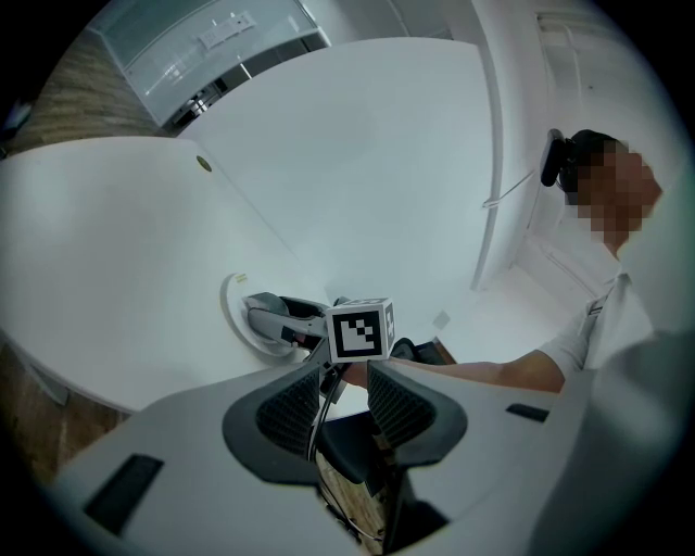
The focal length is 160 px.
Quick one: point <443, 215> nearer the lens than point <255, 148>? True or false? false
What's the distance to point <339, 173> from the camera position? ~566 mm
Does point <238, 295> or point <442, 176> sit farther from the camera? point <442, 176>
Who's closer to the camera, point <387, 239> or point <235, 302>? point <235, 302>
